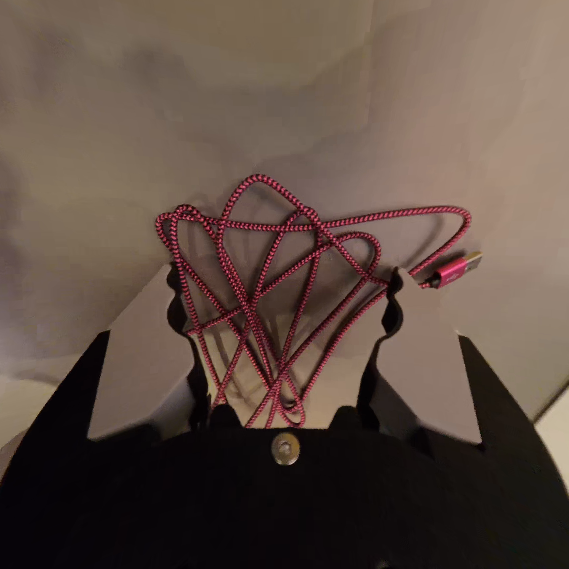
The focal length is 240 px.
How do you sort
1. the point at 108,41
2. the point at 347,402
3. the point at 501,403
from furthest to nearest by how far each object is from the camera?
1. the point at 347,402
2. the point at 108,41
3. the point at 501,403

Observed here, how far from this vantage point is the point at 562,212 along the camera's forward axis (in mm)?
139

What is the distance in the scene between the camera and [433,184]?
134 millimetres

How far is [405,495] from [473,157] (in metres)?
0.16

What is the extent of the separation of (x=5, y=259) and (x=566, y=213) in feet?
1.08

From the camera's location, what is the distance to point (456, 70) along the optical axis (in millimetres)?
118

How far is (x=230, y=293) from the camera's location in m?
0.15

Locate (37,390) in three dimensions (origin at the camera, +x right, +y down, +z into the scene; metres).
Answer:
(-0.175, 0.075, 0.170)

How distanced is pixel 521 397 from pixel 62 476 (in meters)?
0.26

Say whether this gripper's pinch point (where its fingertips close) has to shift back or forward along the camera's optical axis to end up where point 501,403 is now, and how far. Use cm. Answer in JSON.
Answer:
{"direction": "back", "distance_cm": 9.0}

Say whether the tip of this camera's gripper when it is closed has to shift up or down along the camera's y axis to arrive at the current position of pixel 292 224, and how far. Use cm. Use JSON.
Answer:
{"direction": "up", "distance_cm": 2.0}

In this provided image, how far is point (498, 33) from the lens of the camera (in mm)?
114

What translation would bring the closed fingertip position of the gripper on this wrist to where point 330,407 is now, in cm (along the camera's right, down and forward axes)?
(3.4, 10.7, 2.6)

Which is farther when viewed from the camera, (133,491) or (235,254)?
(235,254)

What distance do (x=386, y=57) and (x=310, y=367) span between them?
17.9cm

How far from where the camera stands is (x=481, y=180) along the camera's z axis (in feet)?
0.44

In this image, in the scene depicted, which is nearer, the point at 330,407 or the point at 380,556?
the point at 380,556

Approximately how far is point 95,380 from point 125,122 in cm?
12.6

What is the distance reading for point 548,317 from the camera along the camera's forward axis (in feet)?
0.52

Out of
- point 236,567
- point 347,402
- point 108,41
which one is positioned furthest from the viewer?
point 347,402

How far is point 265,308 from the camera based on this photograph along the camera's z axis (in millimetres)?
155

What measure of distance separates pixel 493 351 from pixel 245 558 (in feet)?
0.65

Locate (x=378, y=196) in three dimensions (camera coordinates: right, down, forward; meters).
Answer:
(0.053, -0.050, 0.135)

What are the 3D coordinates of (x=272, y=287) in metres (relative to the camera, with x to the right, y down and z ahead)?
(-0.007, 0.002, 0.146)

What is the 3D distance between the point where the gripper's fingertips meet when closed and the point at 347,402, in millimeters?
115

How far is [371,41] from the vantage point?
0.374 feet

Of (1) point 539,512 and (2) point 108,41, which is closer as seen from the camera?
(1) point 539,512
